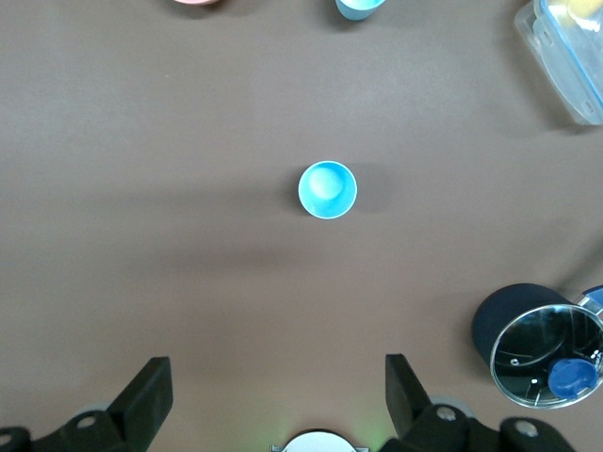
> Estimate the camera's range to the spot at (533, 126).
0.520 m
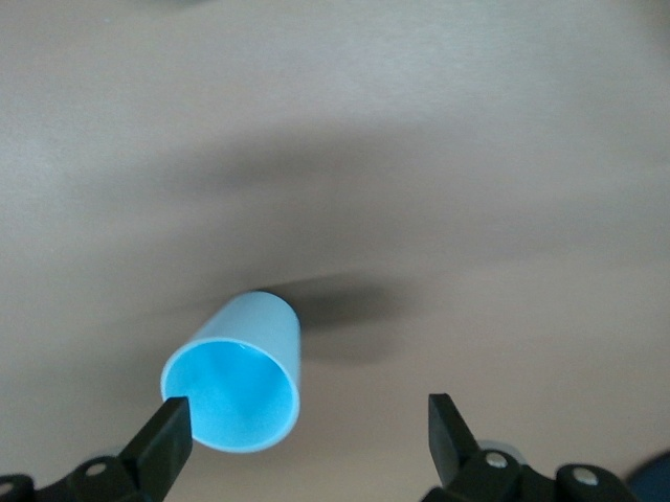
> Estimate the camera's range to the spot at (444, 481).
0.126 m
